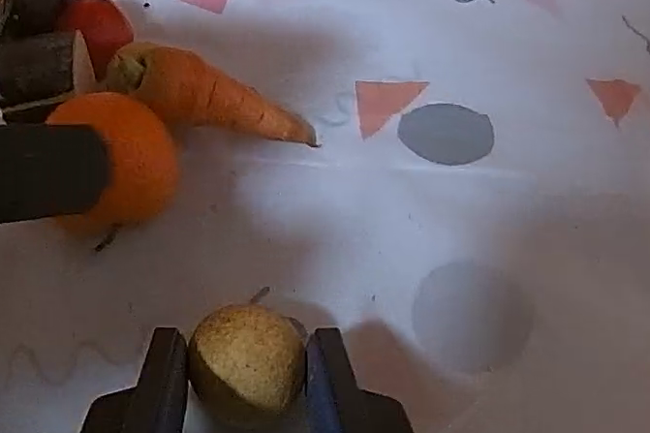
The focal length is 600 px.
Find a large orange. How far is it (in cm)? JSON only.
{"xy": [135, 160], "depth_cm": 14.4}
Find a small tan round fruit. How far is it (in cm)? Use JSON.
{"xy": [246, 363], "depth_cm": 11.4}
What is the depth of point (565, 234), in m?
0.148
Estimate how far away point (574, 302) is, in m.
0.134
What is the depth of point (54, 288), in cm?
15.1
